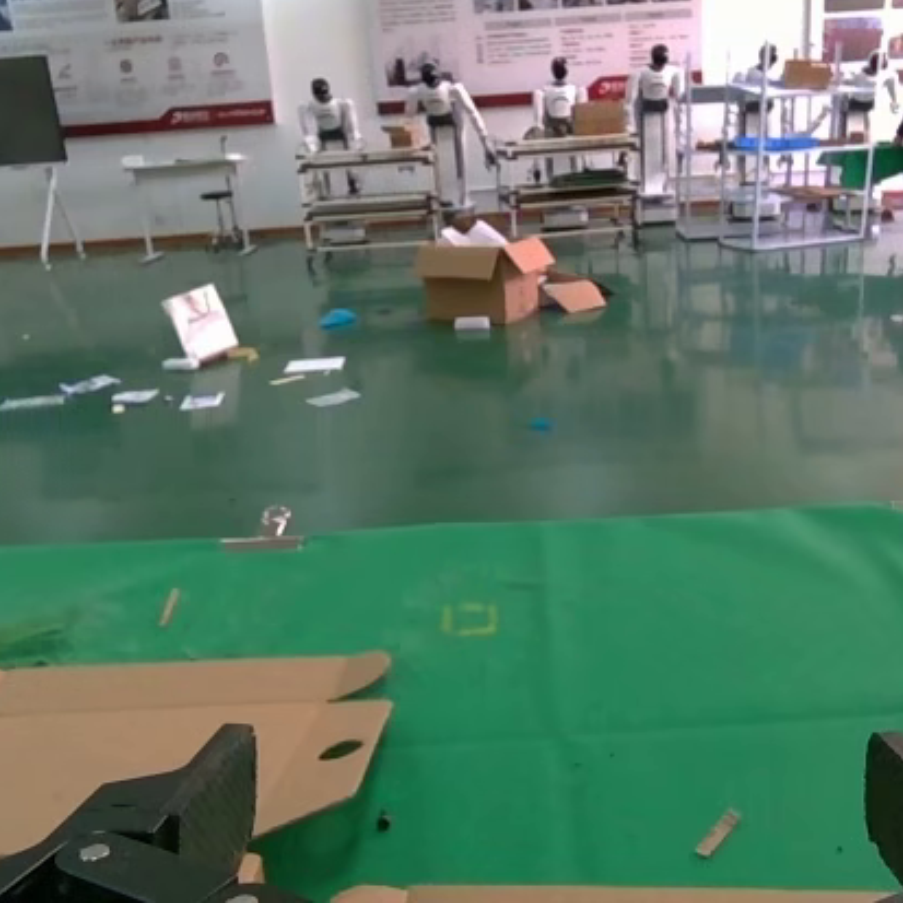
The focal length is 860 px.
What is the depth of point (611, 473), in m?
2.94
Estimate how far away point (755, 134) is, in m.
6.49
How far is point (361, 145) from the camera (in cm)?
653.9
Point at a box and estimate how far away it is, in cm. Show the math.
Position in the image: (468, 280)
Edges: (425, 285), (539, 279)
Apparent span = sqrt((539 - 425)**2 + (285 - 279)**2) = 114 px
Actual span ~ 60.4 cm
Depth = focal length * actual span / apparent span = 860 * 60.4 / 114 = 455.6 cm
